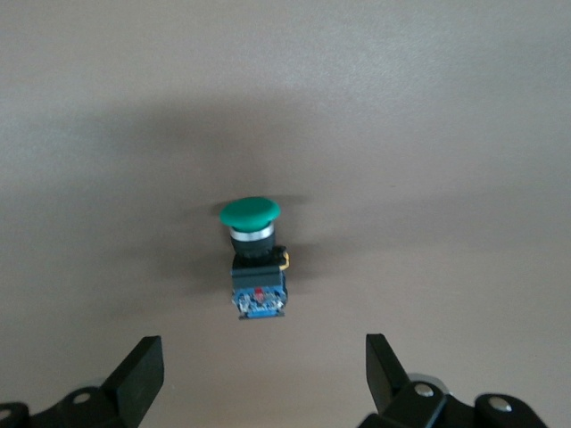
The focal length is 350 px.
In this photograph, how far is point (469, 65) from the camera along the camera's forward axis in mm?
210

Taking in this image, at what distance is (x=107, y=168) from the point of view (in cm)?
22.7

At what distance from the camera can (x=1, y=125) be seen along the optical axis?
217 millimetres

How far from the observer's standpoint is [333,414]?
0.300 meters

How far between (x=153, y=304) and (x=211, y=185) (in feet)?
0.347

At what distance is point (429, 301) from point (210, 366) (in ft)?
0.598

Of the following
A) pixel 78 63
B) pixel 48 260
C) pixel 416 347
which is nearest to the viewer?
pixel 78 63

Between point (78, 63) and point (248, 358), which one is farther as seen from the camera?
point (248, 358)

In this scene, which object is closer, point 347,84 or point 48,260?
point 347,84

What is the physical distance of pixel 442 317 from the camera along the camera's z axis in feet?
0.884

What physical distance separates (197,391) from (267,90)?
247 millimetres

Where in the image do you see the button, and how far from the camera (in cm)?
(254, 259), 22.3 cm

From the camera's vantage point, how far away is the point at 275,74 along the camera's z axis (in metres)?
0.210

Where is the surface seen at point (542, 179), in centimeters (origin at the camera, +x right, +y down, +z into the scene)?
(17.5, -2.5, 23.5)

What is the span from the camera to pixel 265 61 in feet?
0.682

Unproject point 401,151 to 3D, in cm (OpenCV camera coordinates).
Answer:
(7.5, -4.2, 22.7)

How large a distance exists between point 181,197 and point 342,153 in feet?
0.367

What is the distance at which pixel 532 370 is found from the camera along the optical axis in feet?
0.946
